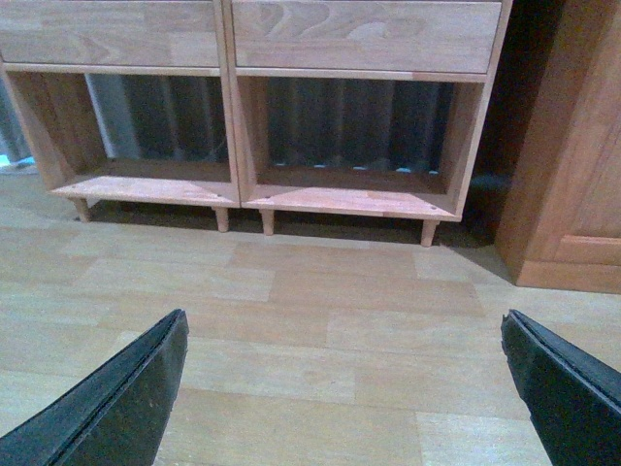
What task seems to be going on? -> No clear task can be seen, as the gripper is holding nothing and faces some empty shelves.
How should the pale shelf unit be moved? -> Lift it, don't drag its legs.
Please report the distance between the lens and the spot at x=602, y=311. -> About 0.870 meters.
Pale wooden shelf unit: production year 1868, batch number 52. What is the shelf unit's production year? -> The shelf unit's production year is 1868.
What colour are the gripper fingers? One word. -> Black
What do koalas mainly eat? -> Koalas mainly eat eucalyptus leaves.
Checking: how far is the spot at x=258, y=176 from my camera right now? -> About 1.233 meters.
